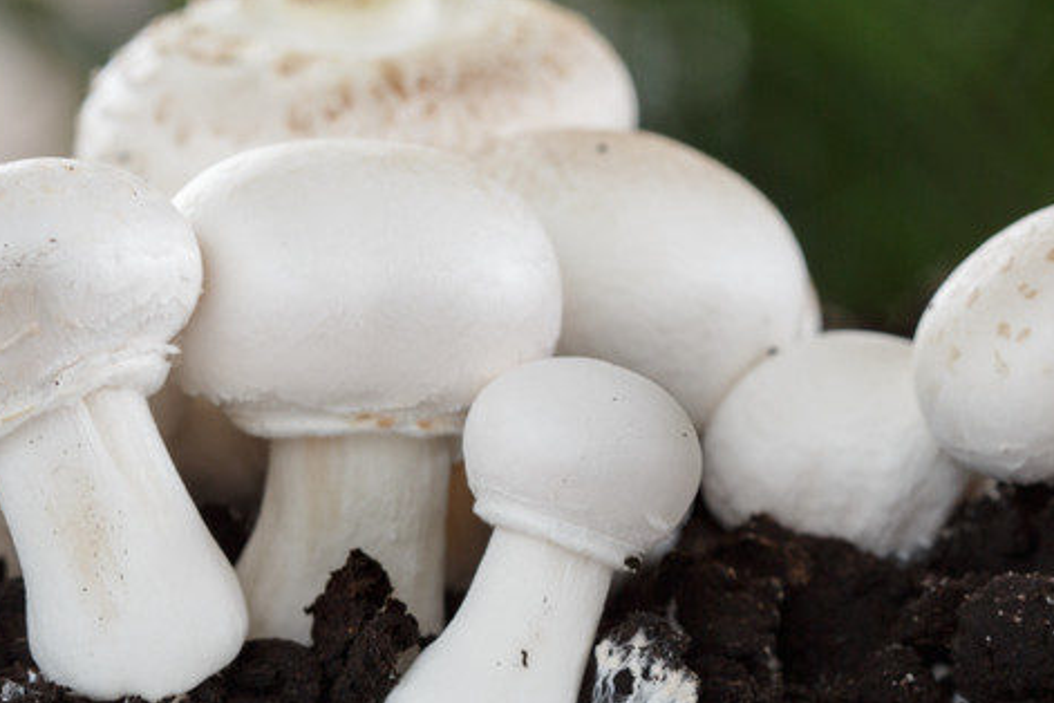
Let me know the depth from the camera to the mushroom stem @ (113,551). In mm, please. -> 311 mm
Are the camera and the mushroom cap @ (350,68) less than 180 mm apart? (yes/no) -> No
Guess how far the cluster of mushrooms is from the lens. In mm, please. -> 316 mm
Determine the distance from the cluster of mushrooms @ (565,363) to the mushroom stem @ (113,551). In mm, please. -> 51 mm
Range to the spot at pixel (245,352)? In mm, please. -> 314 mm
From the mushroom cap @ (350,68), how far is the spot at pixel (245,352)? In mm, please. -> 72 mm
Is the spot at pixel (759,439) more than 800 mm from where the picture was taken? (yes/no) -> No
